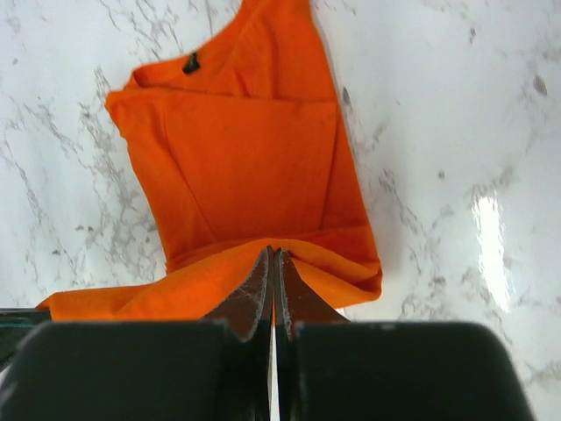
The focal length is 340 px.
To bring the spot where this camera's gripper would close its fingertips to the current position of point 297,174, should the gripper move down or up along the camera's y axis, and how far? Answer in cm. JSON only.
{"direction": "up", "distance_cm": 5.1}

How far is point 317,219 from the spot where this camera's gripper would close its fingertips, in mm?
143

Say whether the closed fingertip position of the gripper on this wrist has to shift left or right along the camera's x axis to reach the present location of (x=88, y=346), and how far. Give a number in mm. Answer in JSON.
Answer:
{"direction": "left", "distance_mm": 16}

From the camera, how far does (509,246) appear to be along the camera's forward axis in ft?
0.790

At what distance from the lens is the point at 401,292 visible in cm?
27.6

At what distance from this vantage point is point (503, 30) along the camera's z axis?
22.4cm

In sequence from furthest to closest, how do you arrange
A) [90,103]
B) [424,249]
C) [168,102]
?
[90,103] → [168,102] → [424,249]

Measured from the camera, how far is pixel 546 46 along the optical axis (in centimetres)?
21.7

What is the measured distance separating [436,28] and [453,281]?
185 millimetres

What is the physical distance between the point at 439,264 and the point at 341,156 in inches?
4.44

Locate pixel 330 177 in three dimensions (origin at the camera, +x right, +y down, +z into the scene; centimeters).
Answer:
(4.2, -2.7, 28.0)

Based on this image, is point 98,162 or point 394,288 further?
point 98,162

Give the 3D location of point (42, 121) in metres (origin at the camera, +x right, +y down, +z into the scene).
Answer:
(-0.298, -0.113, 0.428)

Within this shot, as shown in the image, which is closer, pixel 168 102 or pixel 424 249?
pixel 424 249

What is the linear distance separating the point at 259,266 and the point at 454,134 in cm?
19.5

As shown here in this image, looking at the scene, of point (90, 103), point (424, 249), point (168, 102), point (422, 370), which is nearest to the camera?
point (422, 370)

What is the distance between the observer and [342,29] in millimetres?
266

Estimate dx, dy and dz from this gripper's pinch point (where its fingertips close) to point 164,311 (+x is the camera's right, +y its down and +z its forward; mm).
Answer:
(-67, 40, 57)

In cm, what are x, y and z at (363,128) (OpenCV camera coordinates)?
(6.7, -6.5, 27.0)

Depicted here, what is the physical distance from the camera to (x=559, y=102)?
8.58 inches

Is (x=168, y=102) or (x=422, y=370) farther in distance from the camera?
(x=168, y=102)

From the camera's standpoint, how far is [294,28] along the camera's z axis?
26.7 cm

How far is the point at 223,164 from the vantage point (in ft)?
1.029

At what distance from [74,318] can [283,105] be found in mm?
222

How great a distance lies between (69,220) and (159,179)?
0.587 ft

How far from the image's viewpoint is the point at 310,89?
0.274 m
